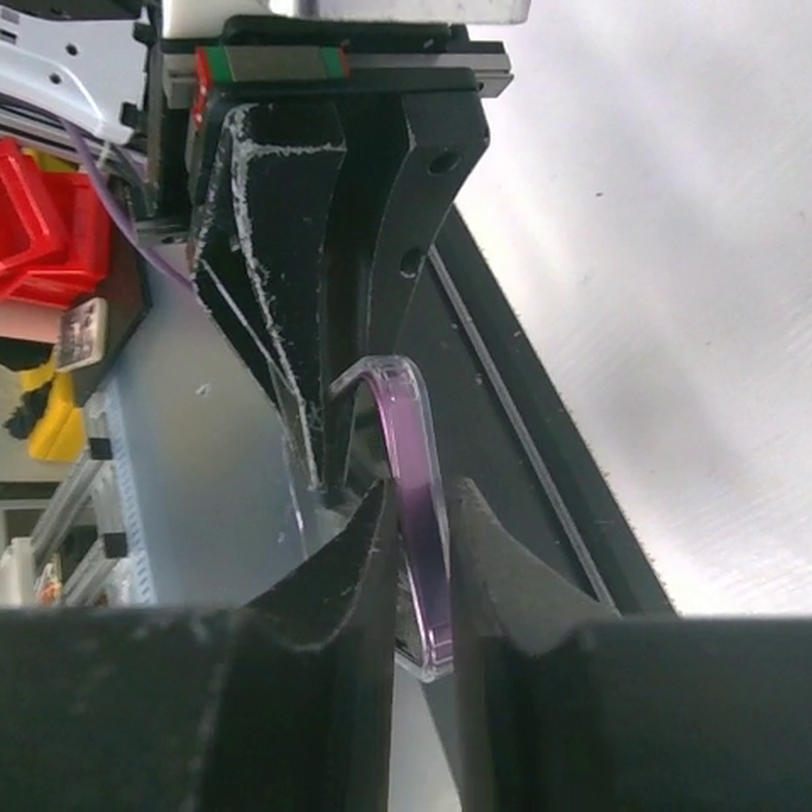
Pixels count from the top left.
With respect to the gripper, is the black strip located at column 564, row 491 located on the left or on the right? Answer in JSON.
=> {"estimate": "right"}
